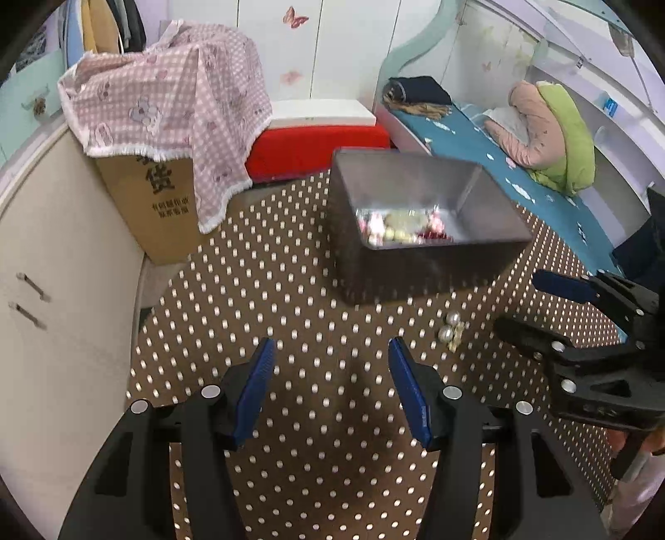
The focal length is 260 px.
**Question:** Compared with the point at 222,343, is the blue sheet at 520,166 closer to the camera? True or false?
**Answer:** False.

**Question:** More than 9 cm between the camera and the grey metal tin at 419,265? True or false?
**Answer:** True.

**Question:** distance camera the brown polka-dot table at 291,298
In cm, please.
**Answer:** The camera is 18.4 cm from the brown polka-dot table at 291,298.

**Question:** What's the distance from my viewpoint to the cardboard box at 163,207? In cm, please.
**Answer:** Roughly 74.7 cm from the viewpoint.

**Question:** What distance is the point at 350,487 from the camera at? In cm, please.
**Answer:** Its depth is about 11.9 cm.

